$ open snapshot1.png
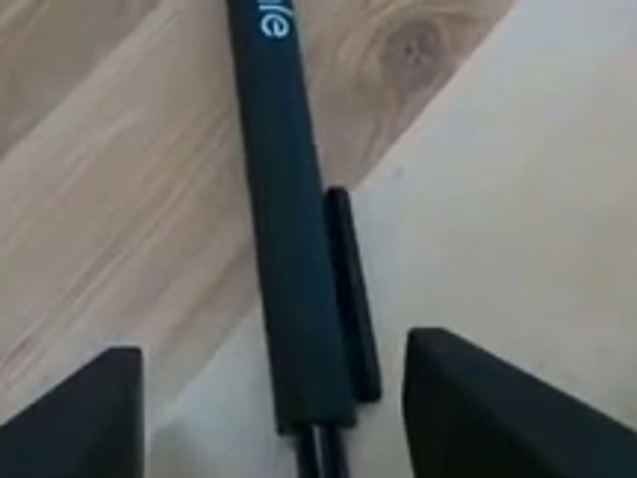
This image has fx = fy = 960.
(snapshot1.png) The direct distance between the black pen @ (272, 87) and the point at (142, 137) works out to 0.8 in.
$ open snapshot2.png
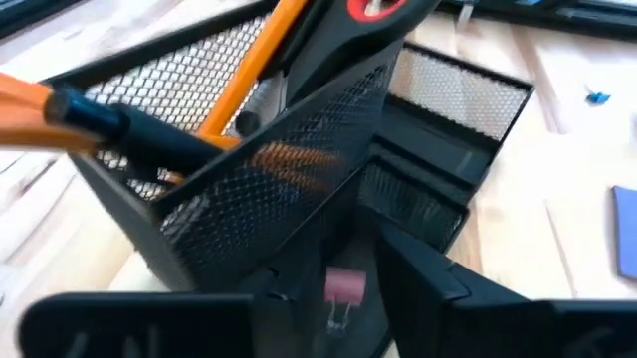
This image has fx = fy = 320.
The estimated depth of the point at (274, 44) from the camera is 4.7 in.
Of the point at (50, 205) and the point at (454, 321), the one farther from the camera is the point at (50, 205).
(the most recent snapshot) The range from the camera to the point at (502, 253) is 6.9 in.
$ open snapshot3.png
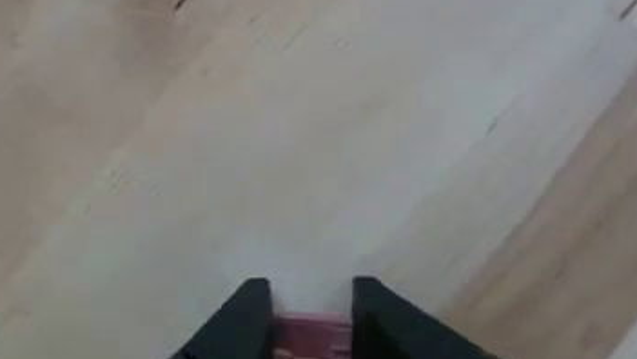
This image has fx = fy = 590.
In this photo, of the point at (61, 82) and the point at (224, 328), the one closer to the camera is the point at (224, 328).
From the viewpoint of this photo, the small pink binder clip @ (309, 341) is 3.6 in away.
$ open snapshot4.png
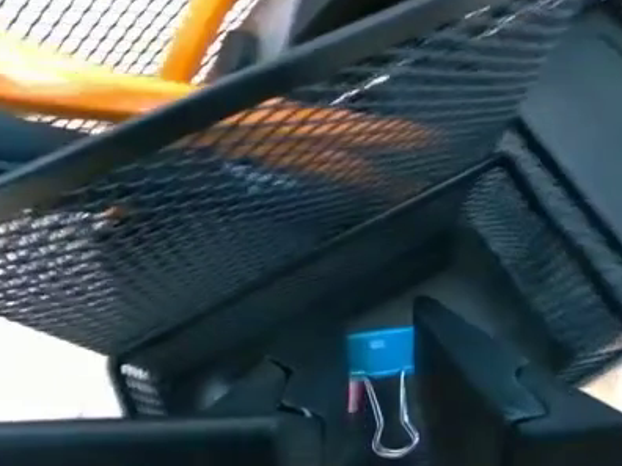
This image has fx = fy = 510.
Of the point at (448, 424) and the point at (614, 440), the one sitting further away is the point at (448, 424).
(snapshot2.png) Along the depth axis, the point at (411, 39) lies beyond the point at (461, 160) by 5.1 in.
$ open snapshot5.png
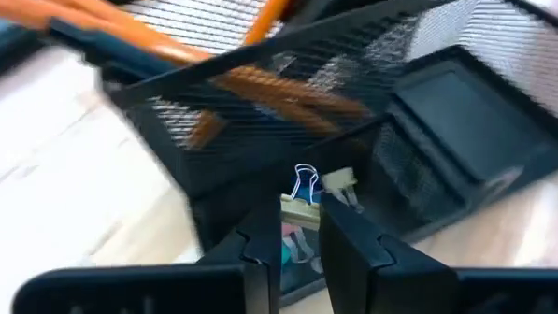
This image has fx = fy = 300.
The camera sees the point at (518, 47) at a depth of 7.2 in.
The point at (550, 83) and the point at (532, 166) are 2.5 in apart.
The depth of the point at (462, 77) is 8.0 in.
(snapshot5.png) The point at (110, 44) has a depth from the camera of 3.2 in.
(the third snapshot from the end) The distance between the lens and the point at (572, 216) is 3.9 in.
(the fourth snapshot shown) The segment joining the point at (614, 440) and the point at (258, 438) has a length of 1.1 in.
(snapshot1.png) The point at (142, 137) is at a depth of 5.5 in.
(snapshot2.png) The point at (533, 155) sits 9.0 in from the camera.
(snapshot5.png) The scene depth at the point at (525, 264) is 5.4 in.
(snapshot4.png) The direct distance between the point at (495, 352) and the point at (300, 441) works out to 2.0 in.
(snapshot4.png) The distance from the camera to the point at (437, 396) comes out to 3.3 in.
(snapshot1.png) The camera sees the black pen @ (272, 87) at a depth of 5.4 in.
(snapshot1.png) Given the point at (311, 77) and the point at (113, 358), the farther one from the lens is the point at (311, 77).
